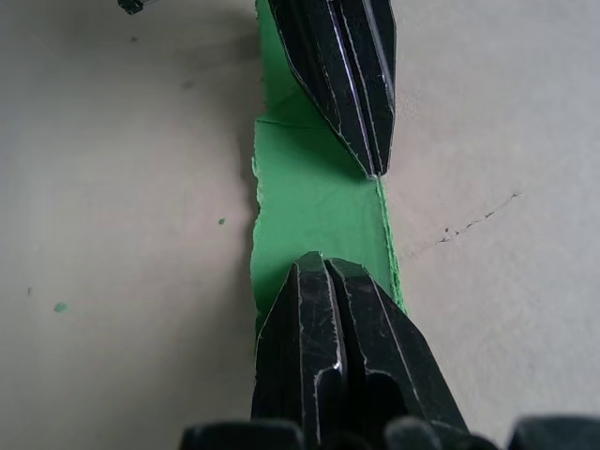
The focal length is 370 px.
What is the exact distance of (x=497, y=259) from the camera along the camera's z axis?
10.6 centimetres

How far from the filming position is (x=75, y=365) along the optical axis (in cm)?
10.1

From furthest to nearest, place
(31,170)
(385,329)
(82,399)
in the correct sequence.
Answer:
(31,170) > (82,399) > (385,329)

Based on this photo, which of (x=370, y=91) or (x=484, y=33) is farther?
(x=484, y=33)

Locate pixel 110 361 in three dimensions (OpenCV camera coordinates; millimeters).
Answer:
(-54, 39, 102)

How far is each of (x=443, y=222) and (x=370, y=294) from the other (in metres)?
0.05

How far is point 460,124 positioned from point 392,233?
4.9cm

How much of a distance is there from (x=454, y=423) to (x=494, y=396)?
4.9 cm

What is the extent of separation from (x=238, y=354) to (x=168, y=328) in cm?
2.2

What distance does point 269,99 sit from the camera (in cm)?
13.4

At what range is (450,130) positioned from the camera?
12.4 cm

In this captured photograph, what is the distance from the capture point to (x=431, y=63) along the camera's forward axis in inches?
5.35

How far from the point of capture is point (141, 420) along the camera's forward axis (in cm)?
9.6

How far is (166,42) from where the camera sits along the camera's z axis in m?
0.15

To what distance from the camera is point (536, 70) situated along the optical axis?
13.2 centimetres

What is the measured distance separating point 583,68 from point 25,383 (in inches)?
8.09

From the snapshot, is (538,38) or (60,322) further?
(538,38)

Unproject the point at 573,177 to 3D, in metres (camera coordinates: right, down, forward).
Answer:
(0.086, -0.014, 0.115)

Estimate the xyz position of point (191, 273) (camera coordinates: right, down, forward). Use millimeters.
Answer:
(-33, 15, 112)

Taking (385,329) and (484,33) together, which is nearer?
(385,329)

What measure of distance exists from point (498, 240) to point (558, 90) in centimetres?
6.4

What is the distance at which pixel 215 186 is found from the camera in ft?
0.40

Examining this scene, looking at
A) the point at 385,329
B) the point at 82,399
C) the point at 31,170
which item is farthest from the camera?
the point at 31,170
